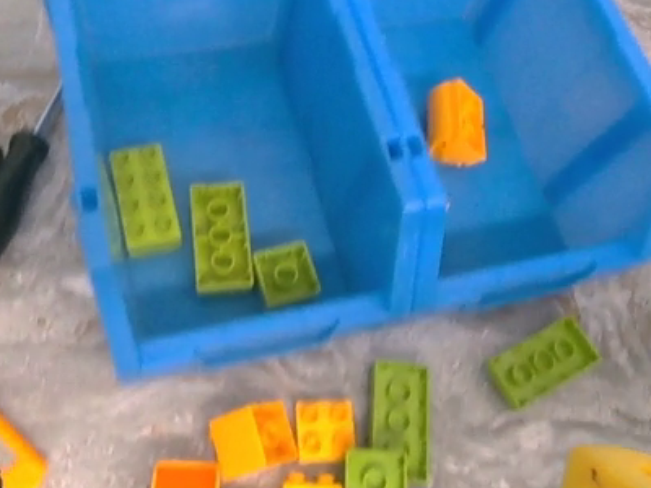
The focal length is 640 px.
* **point (165, 171) distance to camera:** 0.377 meters
* **deeper of point (181, 52) and point (498, 472):** point (181, 52)
* **point (270, 454) depth (from camera):** 0.333 meters
* **point (609, 191) distance to camera:** 0.389 meters
* **dist point (451, 80) to point (181, 52):** 0.183 meters
